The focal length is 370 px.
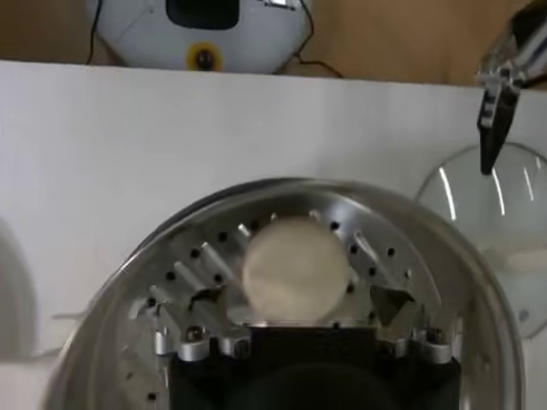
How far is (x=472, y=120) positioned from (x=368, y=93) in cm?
15.6

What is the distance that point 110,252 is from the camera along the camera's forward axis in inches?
15.51

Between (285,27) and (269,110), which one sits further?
(285,27)

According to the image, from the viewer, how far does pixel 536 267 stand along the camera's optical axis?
20.19 inches

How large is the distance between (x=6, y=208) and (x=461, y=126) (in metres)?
0.54

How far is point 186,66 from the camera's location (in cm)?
88.1

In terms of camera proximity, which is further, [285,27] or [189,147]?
[285,27]

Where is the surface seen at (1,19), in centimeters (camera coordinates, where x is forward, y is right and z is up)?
(96.1, -70.3, 47.9)

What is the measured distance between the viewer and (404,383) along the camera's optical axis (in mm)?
132

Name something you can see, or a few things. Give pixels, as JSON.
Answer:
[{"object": "baozi", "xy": [295, 269]}]

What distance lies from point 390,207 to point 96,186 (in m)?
0.30

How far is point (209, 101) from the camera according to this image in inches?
15.98

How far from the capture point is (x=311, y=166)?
43.4 cm

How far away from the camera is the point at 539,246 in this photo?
1.679ft

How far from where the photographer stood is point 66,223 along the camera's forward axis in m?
0.38

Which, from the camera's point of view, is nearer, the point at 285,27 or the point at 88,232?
the point at 88,232

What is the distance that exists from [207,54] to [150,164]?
0.59 metres

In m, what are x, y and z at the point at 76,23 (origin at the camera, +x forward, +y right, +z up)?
(0.999, -0.534, 0.490)
